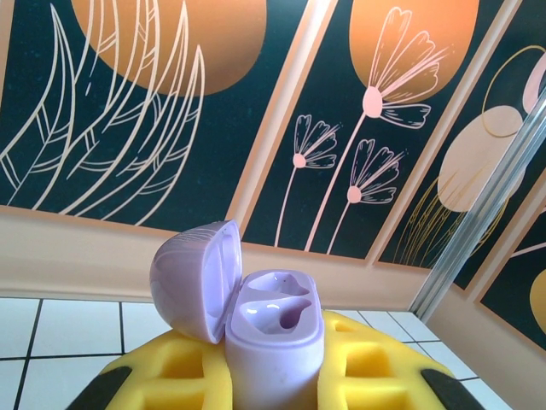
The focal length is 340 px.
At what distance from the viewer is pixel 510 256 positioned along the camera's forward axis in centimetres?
75.9

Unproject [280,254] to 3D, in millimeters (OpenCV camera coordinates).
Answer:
(17, 90, 637)

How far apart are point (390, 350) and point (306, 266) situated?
618 millimetres

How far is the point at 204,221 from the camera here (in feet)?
1.771

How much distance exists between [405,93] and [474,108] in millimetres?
194

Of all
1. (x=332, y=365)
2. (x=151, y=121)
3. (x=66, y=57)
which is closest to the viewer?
(x=332, y=365)

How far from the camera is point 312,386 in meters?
0.063

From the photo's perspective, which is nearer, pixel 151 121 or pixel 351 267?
pixel 151 121

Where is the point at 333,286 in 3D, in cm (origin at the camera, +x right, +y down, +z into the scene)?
(13.7, 17.5, 74.0)

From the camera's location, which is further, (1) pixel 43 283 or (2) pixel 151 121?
(1) pixel 43 283

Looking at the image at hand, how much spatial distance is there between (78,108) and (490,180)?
2.800 ft

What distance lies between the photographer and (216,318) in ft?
0.228

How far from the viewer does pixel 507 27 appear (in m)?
0.614

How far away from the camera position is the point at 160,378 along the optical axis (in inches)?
2.40

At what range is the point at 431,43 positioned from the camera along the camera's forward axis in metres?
0.565

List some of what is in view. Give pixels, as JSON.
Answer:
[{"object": "lilac charging case", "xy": [273, 333]}]

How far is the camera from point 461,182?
2.505ft

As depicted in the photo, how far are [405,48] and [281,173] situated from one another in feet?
0.948
